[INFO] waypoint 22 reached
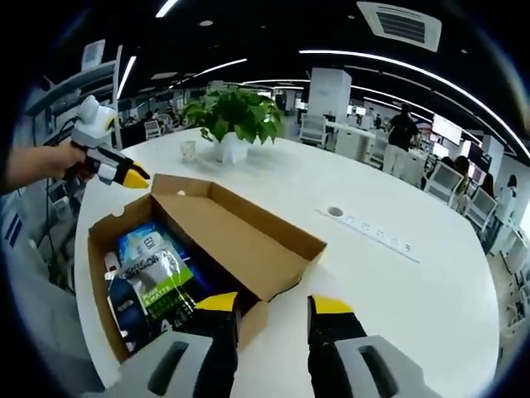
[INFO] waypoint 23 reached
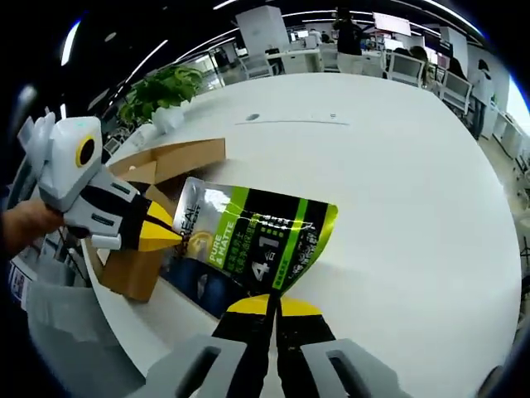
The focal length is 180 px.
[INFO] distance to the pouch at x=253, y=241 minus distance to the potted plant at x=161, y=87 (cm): -30
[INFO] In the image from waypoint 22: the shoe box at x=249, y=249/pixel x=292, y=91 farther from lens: pixel x=292, y=91
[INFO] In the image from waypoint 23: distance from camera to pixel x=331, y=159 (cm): 26
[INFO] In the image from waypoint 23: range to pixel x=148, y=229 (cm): 13
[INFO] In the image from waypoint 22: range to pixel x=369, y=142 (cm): 267
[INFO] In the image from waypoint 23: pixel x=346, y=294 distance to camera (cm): 15
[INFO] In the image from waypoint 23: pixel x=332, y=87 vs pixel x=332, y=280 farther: pixel x=332, y=87
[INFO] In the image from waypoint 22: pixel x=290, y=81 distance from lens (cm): 485
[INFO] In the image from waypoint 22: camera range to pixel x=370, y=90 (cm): 421
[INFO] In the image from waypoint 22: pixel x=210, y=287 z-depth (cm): 17
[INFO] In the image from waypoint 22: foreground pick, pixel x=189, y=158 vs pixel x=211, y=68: pixel x=189, y=158
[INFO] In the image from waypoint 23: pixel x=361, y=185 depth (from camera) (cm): 22
